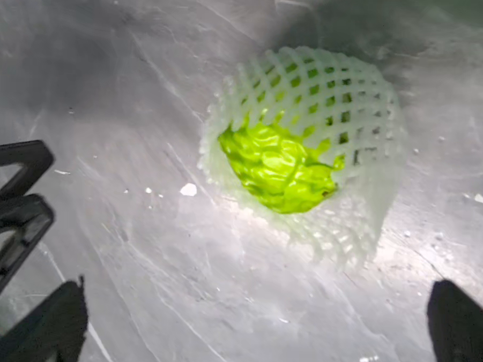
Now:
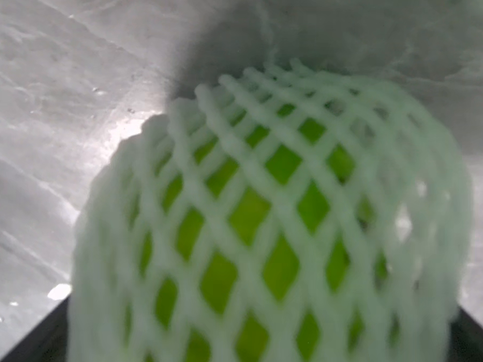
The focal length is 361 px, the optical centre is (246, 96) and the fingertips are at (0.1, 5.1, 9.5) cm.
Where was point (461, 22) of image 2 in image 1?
[424, 21]
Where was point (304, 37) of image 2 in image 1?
[338, 29]
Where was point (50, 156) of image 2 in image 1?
[200, 94]
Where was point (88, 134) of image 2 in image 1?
[222, 82]
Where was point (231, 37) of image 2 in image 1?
[300, 30]
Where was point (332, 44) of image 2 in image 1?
[352, 33]
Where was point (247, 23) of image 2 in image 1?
[309, 23]
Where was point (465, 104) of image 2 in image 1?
[431, 70]
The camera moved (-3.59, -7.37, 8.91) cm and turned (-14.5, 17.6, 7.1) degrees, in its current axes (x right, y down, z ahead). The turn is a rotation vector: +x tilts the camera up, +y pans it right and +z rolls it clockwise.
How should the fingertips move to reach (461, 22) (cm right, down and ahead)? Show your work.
Same point in image 1: (424, 21)
Lens distortion: small
Without the rotation = (424, 21) rotated by (14.5, -17.6, -7.1) degrees = (295, -85)
Shift in x = 295 - 461 = -166 px
Pixels from centre = 295 - 246 = 49 px
Depth = (focal length * move right - pixels from centre * move ahead) / shift = (361 * (-3.59) - 49 * 8.91) / (-166) = (-1295.99 - 436.59) / (-166) = -1732.58 / (-166) = 10.4 cm
Right of the camera ~ 6.1 cm
Down from the camera ~ -2.0 cm
Offset = (right, down, depth) - fingertips = (6.1, -2.0, 10.4) - (0.1, 5.1, 9.5) = (6.0, -7.1, 0.9) cm
Is that point where the fingertips would close? no
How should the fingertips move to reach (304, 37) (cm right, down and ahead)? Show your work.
Same point in image 1: (338, 29)
Lens distortion: small
Without the rotation = (338, 29) rotated by (14.5, -17.6, -7.1) degrees = (212, -74)
Shift in y = -74 - 37 = -111 px
Pixels from centre = -74 - 96 = -170 px
Depth = (focal length * move down - pixels from centre * move ahead) / shift = (361 * (-7.37) - (-170) * 8.91) / (-111) = (-2660.57 - (-1514.7)) / (-111) = -1145.87 / (-111) = 10.3 cm
Right of the camera = (x - centre x) * depth / focal length = (304 - 246) * 10.3 / 361 = 1.7 cm
Down from the camera = (y - centre y) * depth / focal length = (37 - 96) * 10.3 / 361 = -1.7 cm
Offset = (right, down, depth) - fingertips = (1.7, -1.7, 10.3) - (0.1, 5.1, 9.5) = (1.6, -6.8, 0.8) cm
Is that point where the fingertips would close? no
